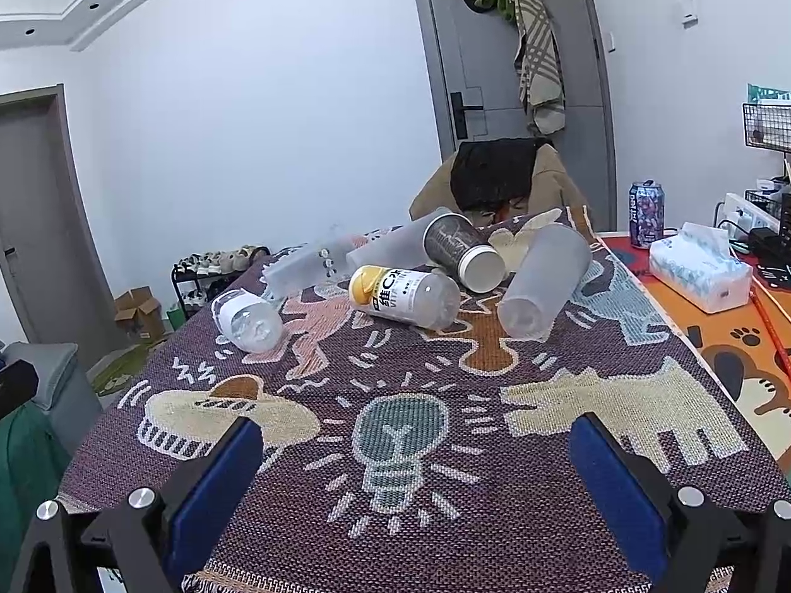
closer to camera (the dark paper cup at (454, 241) vs the tissue box at (692, 262)) = the tissue box
lens-to-frosted cup at (559, 256) distance = 42.9cm
